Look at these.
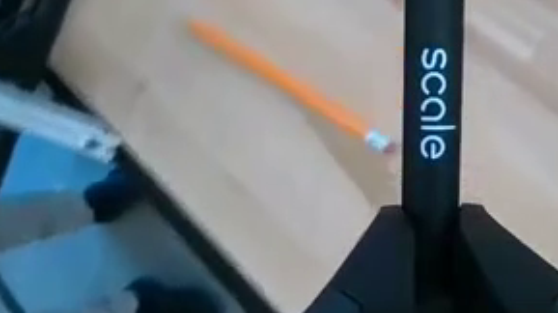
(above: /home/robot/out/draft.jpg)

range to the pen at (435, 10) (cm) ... 9.3
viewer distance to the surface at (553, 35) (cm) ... 29.7
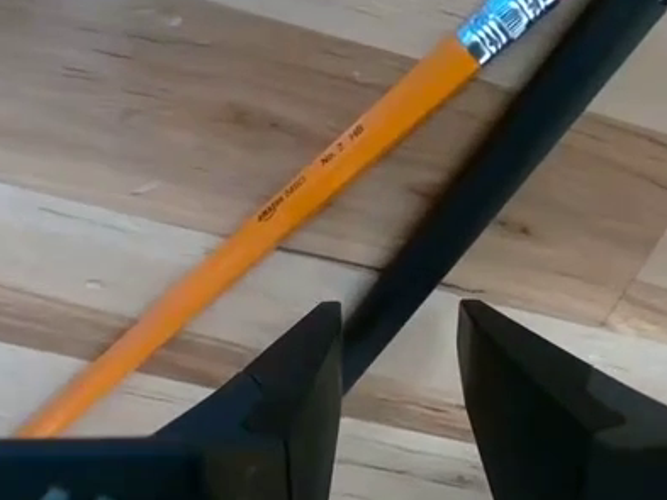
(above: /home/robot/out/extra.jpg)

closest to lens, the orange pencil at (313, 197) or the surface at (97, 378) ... orange pencil at (313, 197)
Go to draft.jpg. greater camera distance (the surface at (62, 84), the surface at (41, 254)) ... surface at (41, 254)
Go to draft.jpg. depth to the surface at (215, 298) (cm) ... 164.8
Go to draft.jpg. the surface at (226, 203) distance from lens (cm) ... 45.0
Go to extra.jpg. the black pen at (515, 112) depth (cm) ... 9.1
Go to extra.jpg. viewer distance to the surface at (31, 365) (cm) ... 13.6
